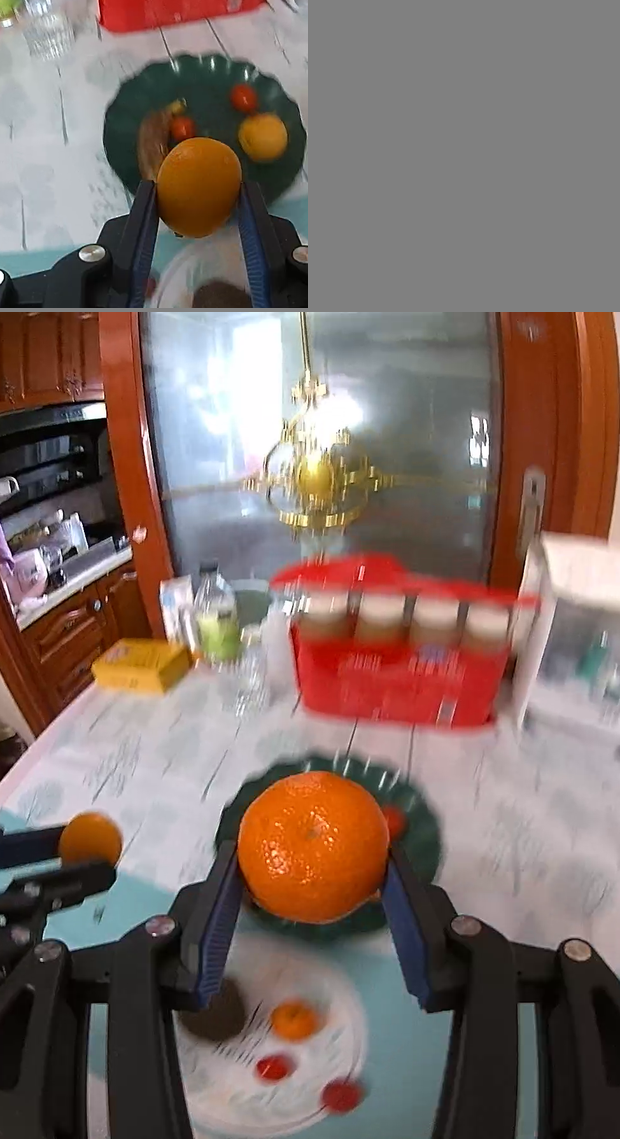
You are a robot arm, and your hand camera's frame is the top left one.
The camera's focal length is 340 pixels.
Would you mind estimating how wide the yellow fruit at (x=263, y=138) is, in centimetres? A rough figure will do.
6 centimetres
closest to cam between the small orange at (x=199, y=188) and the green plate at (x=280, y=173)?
the small orange
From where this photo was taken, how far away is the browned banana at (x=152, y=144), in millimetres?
358 millimetres
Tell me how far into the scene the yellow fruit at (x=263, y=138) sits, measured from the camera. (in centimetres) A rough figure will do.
36 centimetres
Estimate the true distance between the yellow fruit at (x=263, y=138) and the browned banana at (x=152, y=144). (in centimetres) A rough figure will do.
12 centimetres
